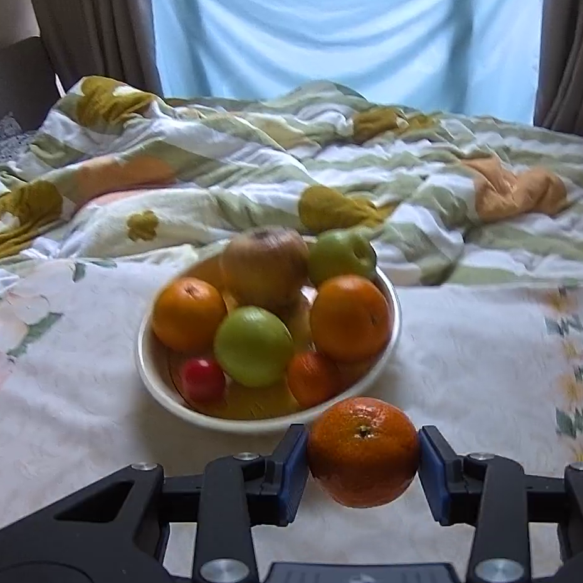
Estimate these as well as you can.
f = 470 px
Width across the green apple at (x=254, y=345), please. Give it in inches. Approximately 2.0 inches.
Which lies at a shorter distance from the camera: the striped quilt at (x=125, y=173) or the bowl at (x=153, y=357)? The bowl.
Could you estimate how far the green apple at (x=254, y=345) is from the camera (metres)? Approximately 0.294 metres.
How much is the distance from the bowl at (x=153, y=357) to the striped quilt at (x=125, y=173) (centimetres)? Approximately 74.5 centimetres.
